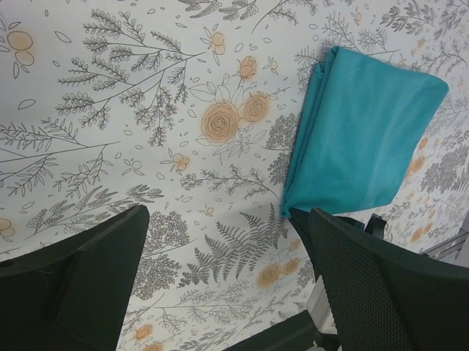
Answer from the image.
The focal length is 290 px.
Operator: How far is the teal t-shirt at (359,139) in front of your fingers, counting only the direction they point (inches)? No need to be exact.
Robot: 7 in.
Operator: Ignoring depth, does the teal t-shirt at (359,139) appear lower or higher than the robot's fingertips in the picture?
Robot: Higher.
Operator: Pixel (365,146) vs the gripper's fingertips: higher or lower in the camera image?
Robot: Higher.
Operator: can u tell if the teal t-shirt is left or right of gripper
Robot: Right.
